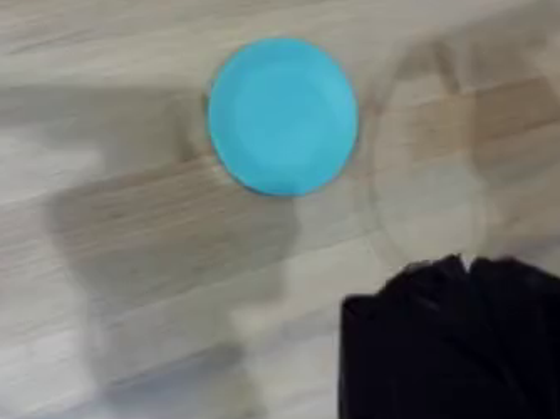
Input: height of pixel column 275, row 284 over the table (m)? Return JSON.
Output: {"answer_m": 0.000}
